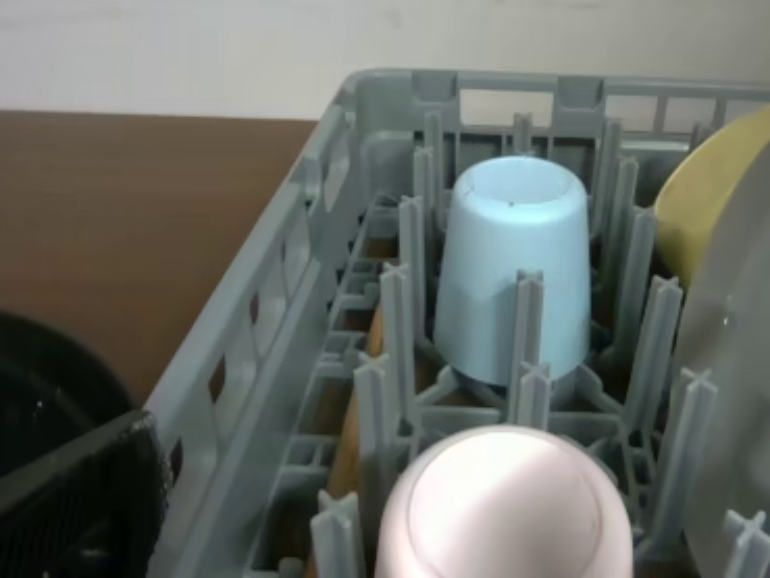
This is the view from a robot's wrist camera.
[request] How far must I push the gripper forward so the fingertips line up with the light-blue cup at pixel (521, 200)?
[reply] 187 millimeters
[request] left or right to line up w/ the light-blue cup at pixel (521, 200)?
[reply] Right
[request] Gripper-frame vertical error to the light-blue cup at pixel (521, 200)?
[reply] Down: 46 millimeters
